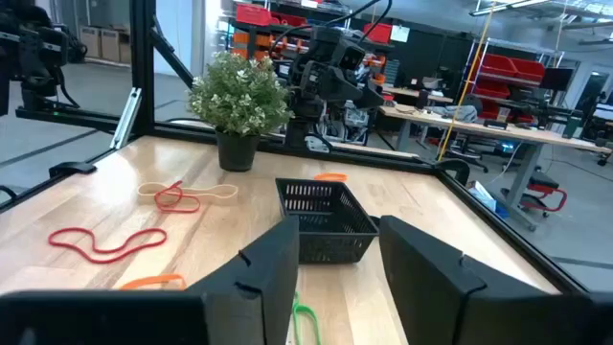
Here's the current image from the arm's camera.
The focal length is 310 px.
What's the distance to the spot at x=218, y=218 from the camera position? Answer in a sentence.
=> The distance between the lens and the spot at x=218, y=218 is 365 mm.
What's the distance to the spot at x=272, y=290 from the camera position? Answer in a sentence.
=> The distance between the lens and the spot at x=272, y=290 is 66 mm.
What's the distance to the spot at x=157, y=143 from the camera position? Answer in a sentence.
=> The distance between the lens and the spot at x=157, y=143 is 521 mm.
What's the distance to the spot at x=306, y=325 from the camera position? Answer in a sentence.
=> The distance between the lens and the spot at x=306, y=325 is 257 mm.
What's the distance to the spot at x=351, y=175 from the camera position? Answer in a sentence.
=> The distance between the lens and the spot at x=351, y=175 is 556 mm.
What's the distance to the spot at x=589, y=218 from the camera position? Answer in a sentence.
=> The distance between the lens and the spot at x=589, y=218 is 2694 mm.
